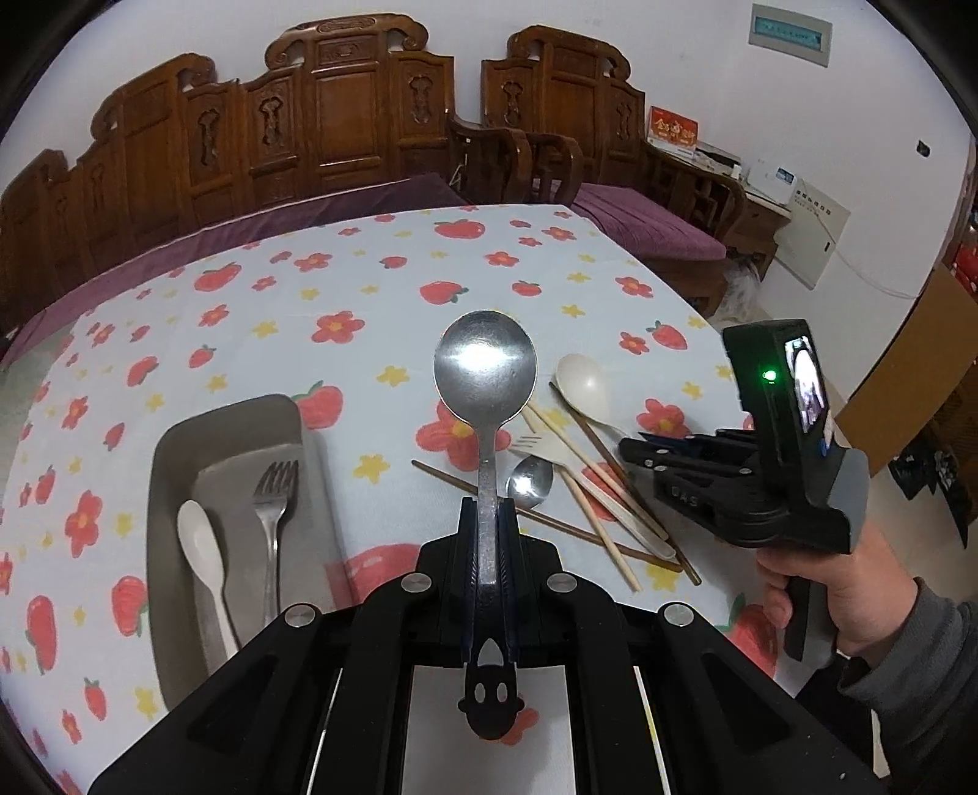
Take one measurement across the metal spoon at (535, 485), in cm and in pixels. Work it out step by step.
Real size ≈ 2.9 cm
Edges: (512, 471), (548, 493)
Size in pixels = √((548 - 512)² + (493 - 471)²) = 42 px
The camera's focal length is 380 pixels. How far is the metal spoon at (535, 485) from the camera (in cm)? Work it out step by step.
Depth = focal length × real size / size in pixels = 380 × 2.9 / 42 = 26.2 cm
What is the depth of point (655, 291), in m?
0.47
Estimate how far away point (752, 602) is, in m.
0.21
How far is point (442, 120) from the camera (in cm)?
94.0
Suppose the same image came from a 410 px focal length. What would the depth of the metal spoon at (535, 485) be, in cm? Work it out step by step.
Depth = focal length × real size / size in pixels = 410 × 2.9 / 42 = 28.3 cm
